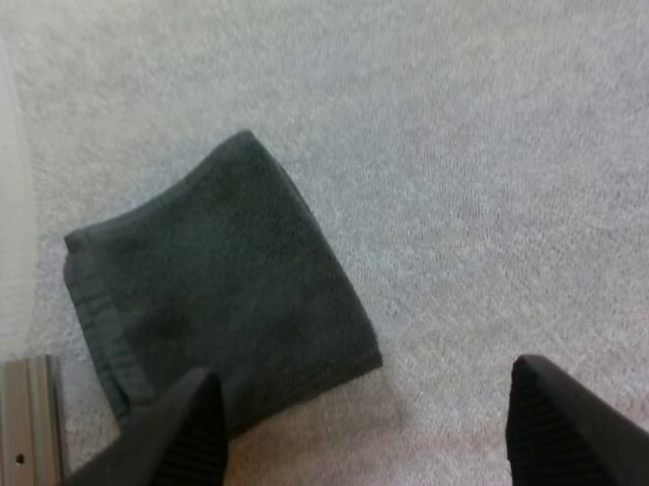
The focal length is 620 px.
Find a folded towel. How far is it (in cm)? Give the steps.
Position in the image: (223, 293)
Opposite edges: (92, 358), (326, 241)
Span in pixels = √((326 - 92)² + (358 - 241)²) = 262 px
Real span ≈ 14.8 cm
Distance from the camera = focal length · real span / span in pixels = 620 · 14.8 / 262 = 35.0 cm
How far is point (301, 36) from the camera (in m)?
0.436
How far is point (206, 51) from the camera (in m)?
0.439
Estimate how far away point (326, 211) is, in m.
0.404
